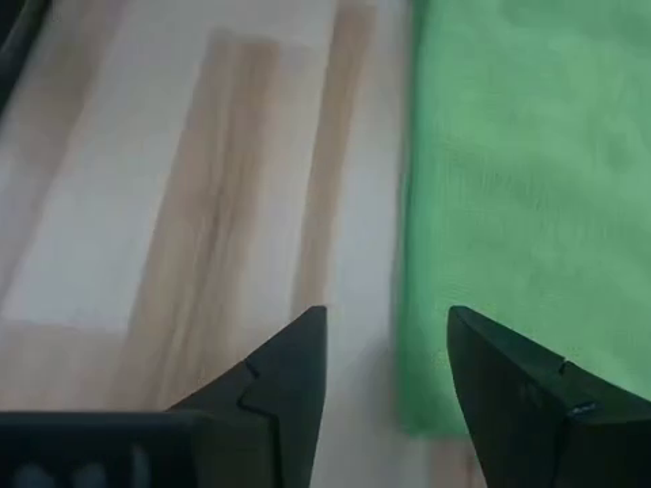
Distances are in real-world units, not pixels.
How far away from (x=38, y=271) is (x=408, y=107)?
0.438ft

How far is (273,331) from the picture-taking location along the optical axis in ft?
0.429

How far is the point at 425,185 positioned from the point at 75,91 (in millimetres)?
123

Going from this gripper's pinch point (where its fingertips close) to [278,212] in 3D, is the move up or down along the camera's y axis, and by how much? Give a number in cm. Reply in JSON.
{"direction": "up", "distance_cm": 2.9}

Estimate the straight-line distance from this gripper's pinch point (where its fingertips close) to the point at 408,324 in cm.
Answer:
2.8

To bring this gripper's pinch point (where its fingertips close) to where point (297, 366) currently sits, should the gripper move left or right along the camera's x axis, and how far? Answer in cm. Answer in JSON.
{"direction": "left", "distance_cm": 2.0}

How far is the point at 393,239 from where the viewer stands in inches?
5.70

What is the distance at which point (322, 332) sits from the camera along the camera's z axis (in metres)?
0.089

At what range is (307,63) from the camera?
0.166 m

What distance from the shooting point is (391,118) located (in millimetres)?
161

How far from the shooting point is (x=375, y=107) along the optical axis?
0.531ft

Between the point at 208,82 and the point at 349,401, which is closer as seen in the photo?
the point at 349,401

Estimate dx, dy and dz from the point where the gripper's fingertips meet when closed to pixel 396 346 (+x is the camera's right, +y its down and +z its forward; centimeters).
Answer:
(0.6, 1.2, 2.4)

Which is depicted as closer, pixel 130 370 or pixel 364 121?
pixel 130 370

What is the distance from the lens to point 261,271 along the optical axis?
0.448 ft

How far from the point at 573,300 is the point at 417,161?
0.071m

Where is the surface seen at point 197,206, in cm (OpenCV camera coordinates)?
(-4.1, -1.2, 14.1)

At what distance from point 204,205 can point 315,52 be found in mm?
75

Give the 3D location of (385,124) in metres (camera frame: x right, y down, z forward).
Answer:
(0.022, -0.044, 0.160)

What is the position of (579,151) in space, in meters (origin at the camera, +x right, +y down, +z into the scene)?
(0.099, -0.036, 0.165)

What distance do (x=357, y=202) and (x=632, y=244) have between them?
0.102m

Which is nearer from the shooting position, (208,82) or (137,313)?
(137,313)

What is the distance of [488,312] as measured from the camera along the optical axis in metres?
0.138

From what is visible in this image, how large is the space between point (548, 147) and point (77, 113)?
6.64 inches

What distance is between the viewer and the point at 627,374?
136 millimetres
